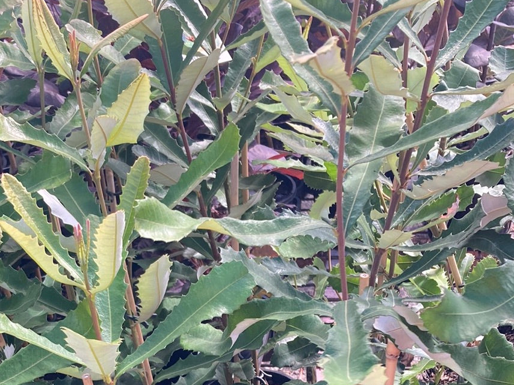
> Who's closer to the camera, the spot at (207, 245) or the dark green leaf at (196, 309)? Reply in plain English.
Looking at the spot at (207, 245) and the dark green leaf at (196, 309), what sits nearer the lens is the dark green leaf at (196, 309).
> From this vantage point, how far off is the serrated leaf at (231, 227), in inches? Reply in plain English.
The distance between the lens and the serrated leaf at (231, 227) is 31.2 inches.
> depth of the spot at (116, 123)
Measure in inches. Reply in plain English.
The camera is separated from the spot at (116, 123) by 31.2 inches.
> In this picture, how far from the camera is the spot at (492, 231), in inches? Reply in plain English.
The scene depth at the spot at (492, 231) is 33.9 inches.
